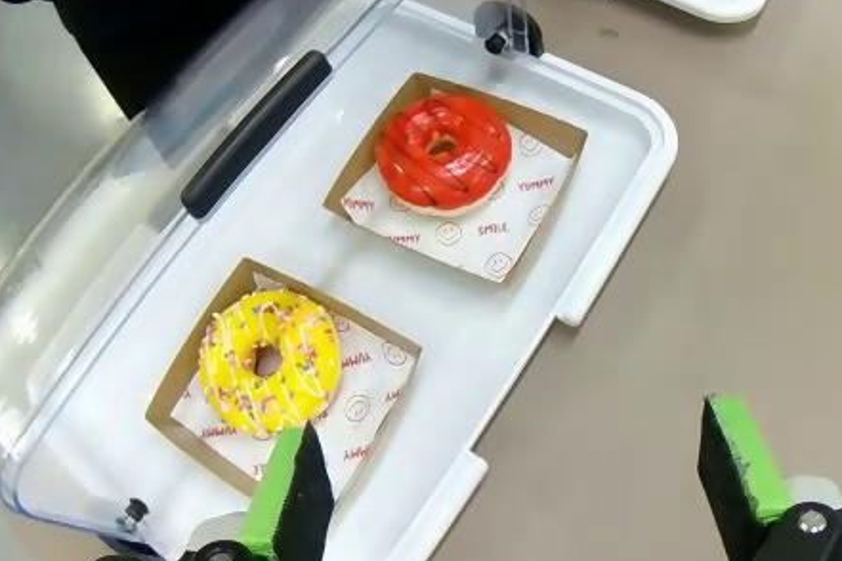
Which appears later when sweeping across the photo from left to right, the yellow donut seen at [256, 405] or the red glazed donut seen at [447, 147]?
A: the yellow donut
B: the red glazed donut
B

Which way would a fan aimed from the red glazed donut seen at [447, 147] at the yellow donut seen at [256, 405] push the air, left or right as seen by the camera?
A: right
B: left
B

